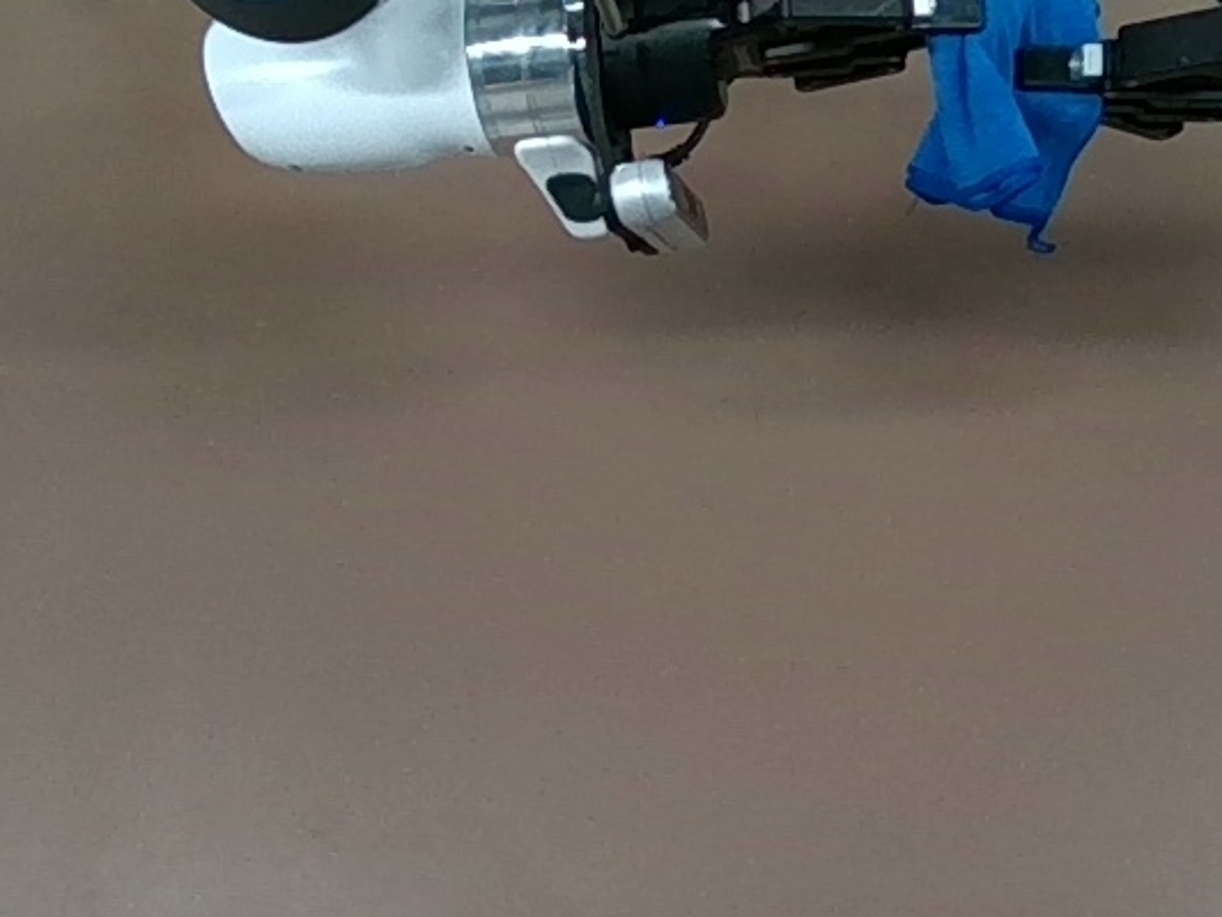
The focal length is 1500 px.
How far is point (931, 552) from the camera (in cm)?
110.2
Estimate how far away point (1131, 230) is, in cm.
119.1
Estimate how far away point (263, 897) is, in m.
1.027
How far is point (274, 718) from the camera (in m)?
1.072
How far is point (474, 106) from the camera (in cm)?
69.0
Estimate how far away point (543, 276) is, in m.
1.187
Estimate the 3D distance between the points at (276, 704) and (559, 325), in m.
0.352
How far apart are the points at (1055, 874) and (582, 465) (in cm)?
44.6
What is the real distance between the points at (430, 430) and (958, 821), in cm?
48.4
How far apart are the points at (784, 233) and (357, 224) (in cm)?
34.5
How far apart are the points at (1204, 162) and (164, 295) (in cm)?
84.3
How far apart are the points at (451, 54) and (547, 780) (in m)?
0.563
